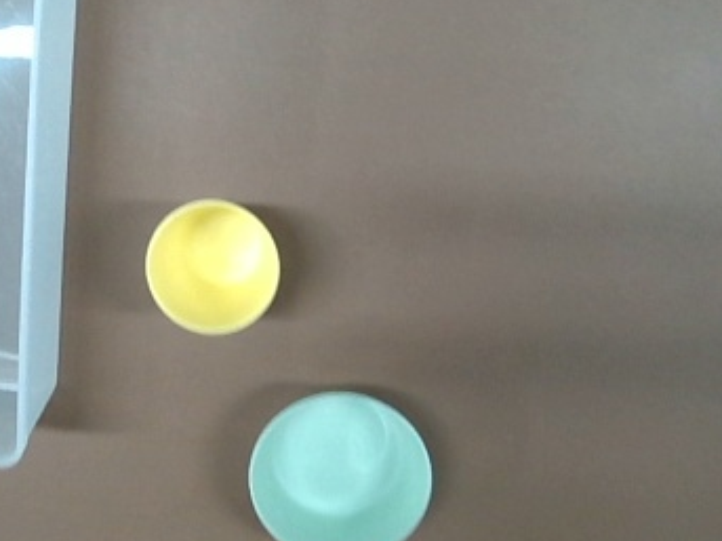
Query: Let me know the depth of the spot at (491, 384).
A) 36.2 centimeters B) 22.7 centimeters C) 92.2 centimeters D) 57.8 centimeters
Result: D)
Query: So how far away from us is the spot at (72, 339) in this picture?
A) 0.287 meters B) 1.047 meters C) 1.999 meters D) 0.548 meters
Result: D)
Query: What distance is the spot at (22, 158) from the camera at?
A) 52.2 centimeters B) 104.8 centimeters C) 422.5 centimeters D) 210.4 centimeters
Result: A)
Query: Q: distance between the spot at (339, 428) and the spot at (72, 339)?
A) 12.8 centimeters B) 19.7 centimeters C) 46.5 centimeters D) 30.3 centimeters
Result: B)
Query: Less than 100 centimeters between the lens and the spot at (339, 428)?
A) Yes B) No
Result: A)
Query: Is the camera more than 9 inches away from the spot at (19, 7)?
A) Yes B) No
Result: A)
